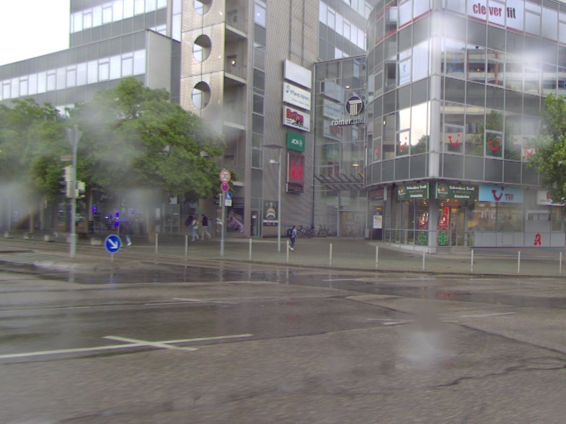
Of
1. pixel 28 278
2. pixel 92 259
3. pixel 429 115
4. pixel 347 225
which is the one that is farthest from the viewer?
pixel 347 225

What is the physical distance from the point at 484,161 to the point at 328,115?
2335cm

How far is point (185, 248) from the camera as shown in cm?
2679

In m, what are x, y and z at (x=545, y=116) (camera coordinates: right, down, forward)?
(15.43, -5.40, 28.26)

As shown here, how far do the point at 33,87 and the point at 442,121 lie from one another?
42.7m

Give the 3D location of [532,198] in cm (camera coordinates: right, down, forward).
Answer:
(1835, -93, 3543)

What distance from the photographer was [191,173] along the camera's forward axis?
32.5m

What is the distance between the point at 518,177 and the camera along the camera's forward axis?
101 feet

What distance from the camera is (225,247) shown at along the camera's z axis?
25.6 meters

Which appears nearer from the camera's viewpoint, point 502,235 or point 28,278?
point 28,278

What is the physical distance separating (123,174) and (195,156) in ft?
15.5

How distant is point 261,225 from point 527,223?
20.7 metres

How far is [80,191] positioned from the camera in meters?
19.9

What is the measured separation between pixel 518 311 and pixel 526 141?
74.5ft

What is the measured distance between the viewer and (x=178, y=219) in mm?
44586

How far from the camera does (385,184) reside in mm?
33483

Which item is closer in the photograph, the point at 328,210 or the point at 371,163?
the point at 371,163

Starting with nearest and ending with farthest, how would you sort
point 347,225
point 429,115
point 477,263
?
1. point 477,263
2. point 429,115
3. point 347,225

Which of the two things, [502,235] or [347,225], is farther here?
[347,225]

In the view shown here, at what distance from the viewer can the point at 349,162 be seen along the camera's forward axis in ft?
151

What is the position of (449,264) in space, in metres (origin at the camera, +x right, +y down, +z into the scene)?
(7.19, 2.18, 21.13)

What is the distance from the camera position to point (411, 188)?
99.0 ft

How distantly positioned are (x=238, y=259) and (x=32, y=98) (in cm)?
3020
